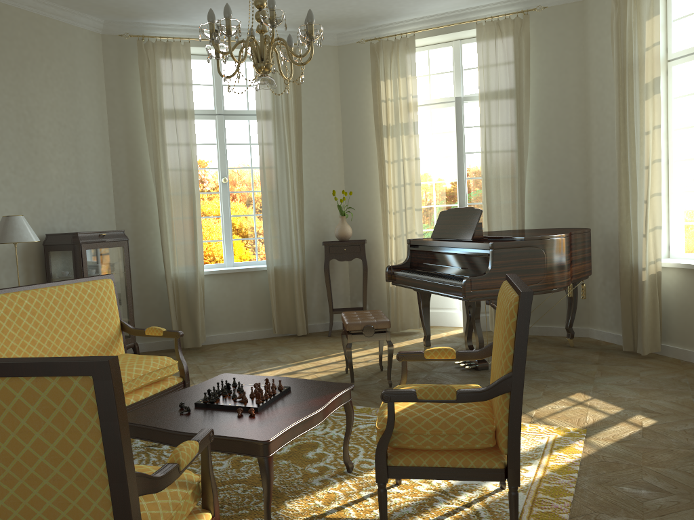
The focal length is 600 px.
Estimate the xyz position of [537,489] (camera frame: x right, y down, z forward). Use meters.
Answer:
(0.95, 1.14, 2.99)

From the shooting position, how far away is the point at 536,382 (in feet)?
15.8

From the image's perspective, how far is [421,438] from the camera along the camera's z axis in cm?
246

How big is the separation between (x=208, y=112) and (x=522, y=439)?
5278 millimetres

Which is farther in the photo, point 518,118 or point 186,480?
point 518,118

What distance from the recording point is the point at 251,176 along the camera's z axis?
739 centimetres

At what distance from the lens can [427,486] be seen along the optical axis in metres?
3.08

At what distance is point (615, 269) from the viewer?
5.98m

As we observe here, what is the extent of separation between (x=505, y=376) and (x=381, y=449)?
1.90 ft

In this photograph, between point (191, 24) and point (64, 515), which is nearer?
point (64, 515)

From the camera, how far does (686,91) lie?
545 centimetres

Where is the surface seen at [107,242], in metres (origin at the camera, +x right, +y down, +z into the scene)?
(-2.31, -0.17, 5.80)

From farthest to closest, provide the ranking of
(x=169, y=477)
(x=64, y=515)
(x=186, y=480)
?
1. (x=186, y=480)
2. (x=169, y=477)
3. (x=64, y=515)

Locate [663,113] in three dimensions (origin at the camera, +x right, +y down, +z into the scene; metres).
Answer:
(2.96, -1.37, 5.62)

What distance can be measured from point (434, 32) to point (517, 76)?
1.15m

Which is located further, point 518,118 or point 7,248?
point 518,118

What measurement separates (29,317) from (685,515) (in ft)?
11.7

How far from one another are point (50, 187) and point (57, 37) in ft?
4.95

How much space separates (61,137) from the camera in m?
5.99

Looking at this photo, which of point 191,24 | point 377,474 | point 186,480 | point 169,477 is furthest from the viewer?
point 191,24

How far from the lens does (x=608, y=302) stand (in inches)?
240

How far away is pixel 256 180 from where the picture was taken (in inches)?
292

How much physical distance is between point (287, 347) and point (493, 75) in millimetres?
3688
